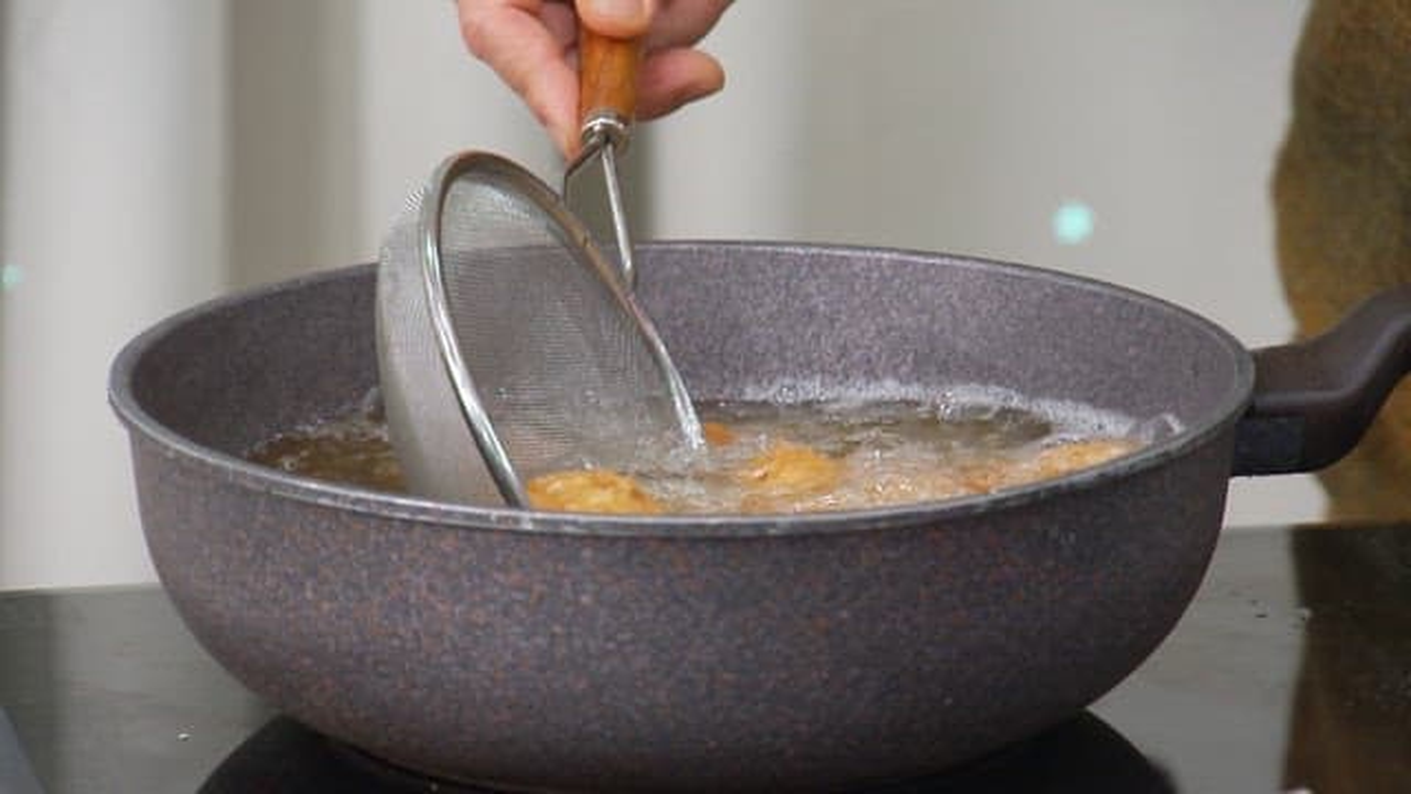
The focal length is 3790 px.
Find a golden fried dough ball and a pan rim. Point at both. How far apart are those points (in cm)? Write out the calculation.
Golden fried dough ball: pixel (591, 492), depth ~ 96.7 cm
Pan rim: pixel (673, 523), depth ~ 83.3 cm
Difference across the image ~ 2.2 cm
Depth difference = 96.7 - 83.3 = 13.4 cm
Distance = sqrt(difference across the image**2 + depth difference**2) = sqrt(2.2**2 + 13.4**2) = 13.6 cm
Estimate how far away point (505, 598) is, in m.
0.85
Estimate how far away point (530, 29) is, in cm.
110.7
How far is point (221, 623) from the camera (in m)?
0.90
